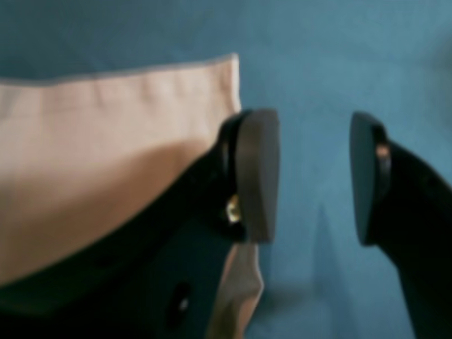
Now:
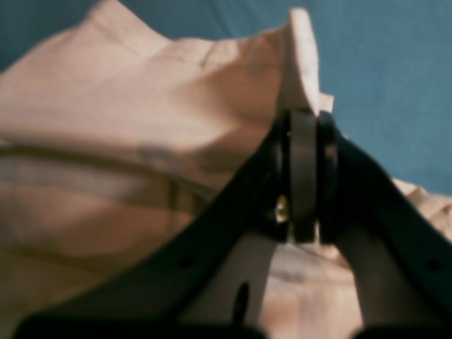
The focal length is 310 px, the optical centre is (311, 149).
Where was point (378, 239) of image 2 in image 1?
on the gripper
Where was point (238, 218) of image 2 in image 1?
on the gripper
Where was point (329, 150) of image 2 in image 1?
on the gripper
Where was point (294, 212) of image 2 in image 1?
on the gripper
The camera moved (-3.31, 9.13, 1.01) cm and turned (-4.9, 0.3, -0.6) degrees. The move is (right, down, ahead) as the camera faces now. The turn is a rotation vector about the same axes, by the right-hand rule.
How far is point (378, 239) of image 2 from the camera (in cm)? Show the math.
Match in image 1: it moves with the camera, so can't triangulate
Depth: about 6.7 cm
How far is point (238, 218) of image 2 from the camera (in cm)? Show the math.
Match in image 1: it moves with the camera, so can't triangulate
Depth: about 6.9 cm
